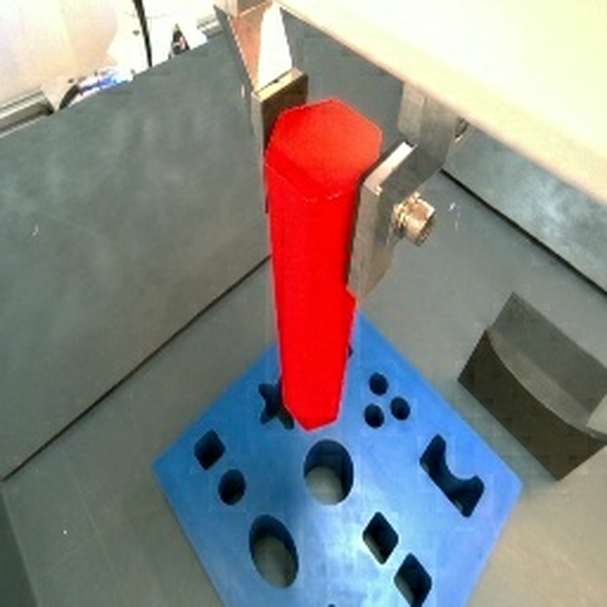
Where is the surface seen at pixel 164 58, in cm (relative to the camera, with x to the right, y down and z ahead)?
(-19.0, -26.9, 53.3)

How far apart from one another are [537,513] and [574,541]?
0.034m

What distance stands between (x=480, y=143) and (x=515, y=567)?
0.451 meters

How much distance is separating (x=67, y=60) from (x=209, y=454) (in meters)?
0.606

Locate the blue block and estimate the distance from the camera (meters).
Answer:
(451, 534), 0.298 meters

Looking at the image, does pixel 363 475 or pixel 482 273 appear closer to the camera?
pixel 363 475

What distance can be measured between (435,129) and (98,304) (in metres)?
0.378

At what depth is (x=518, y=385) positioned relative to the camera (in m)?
0.362

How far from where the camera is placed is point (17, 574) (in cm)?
31.2

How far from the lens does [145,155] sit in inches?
15.76

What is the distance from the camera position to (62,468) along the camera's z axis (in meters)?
0.361

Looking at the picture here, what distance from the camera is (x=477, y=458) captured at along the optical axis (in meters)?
0.328

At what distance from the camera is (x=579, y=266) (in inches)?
19.73

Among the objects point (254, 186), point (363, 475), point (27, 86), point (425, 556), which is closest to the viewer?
point (425, 556)

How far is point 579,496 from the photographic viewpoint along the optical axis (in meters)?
0.365

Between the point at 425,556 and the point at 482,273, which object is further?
the point at 482,273

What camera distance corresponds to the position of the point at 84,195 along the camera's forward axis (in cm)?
37.1

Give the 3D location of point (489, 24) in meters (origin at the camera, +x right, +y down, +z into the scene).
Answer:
(0.035, -0.039, 0.067)
